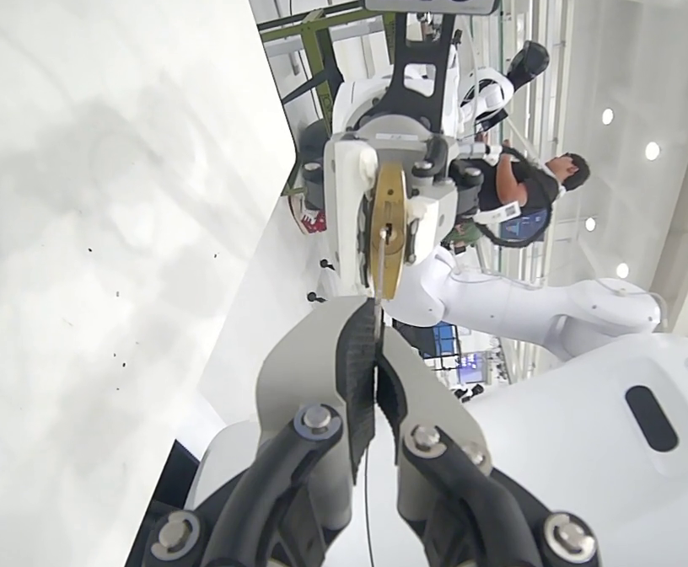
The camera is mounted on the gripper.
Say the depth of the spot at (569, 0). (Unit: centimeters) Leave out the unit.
432.6
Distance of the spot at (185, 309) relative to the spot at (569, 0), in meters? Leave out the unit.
5.638
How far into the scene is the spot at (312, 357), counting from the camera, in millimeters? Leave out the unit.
101
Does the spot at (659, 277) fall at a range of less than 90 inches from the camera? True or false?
false
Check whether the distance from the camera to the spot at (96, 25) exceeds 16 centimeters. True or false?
true
